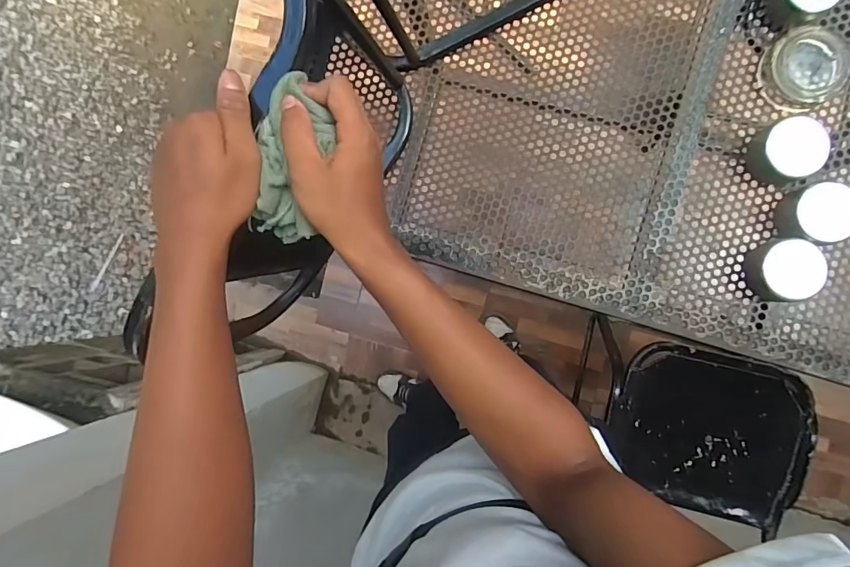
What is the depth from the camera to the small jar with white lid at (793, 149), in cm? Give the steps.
Opposite edges: (747, 150), (831, 149)
True size across the line of sight ≈ 10.9 cm
Apparent size = √((831 − 747)² + (150 − 149)²) = 84 px
Focal length ≈ 440 px
Depth = focal length × true size / apparent size = 440 × 10.9 / 84 = 57.1 cm
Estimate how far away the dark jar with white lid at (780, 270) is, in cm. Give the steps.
Opposite edges: (742, 270), (828, 270)
True size across the line of sight ≈ 11.2 cm
Apparent size = 828 − 742 = 86 px
Depth = focal length × true size / apparent size = 440 × 11.2 / 86 = 57.3 cm
